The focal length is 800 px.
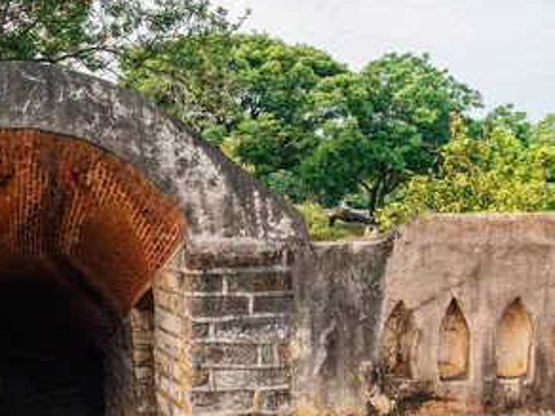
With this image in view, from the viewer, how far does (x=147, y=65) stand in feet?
34.1

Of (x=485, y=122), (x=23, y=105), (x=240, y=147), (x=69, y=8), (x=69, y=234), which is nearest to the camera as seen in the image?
(x=23, y=105)

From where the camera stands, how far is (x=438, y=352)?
577cm

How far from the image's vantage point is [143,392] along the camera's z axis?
6539 mm

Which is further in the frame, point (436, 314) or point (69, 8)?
point (69, 8)

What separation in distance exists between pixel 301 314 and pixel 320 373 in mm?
439

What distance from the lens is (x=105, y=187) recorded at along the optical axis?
5.62 meters

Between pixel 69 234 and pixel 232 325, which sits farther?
pixel 69 234

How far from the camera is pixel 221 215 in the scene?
544 centimetres

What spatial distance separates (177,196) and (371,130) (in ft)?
68.4

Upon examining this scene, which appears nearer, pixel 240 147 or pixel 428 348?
pixel 428 348

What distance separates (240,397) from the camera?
17.8 feet

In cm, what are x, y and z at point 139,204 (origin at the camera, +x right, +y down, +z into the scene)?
(-97, -3, 560)

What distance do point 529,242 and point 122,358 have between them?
3.77 m

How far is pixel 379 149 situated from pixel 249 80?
14.8 feet

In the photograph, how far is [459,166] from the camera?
1506 cm

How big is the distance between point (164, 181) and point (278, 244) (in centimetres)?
90

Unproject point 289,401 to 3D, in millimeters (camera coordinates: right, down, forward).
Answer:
(87, 1351, 5506)

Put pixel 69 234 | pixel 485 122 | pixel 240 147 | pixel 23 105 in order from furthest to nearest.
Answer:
pixel 485 122
pixel 240 147
pixel 69 234
pixel 23 105

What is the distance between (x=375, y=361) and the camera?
567cm

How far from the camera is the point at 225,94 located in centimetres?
1123

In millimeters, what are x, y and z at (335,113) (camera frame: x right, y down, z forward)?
(1767, -2920, 25269)

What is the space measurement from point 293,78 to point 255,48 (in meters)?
2.06
